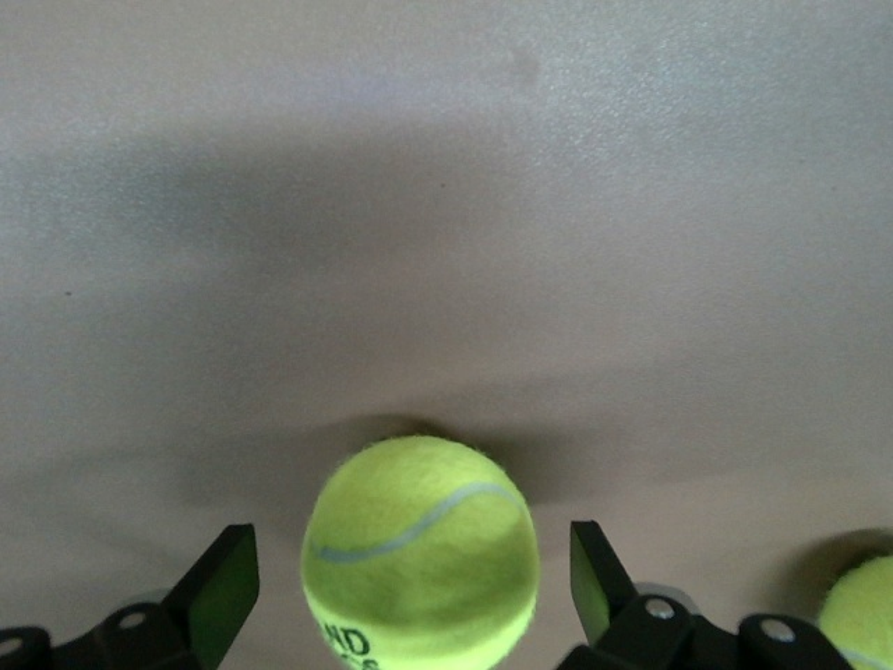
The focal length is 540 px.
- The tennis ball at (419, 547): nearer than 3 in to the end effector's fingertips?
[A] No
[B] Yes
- B
